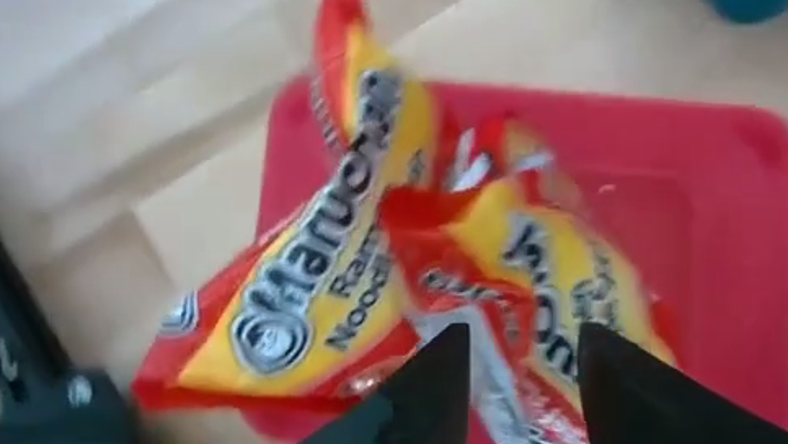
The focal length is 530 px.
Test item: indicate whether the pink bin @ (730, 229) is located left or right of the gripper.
right
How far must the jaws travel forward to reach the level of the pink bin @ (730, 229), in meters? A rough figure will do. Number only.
0.11
